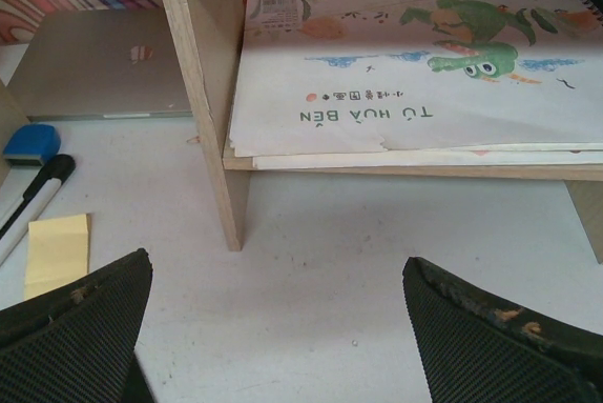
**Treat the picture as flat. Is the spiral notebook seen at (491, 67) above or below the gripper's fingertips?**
Above.

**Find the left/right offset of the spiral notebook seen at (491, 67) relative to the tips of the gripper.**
Right by 145 mm.

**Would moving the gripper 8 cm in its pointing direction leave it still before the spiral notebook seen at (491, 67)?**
Yes.

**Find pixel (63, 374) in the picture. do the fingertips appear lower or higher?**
Higher.

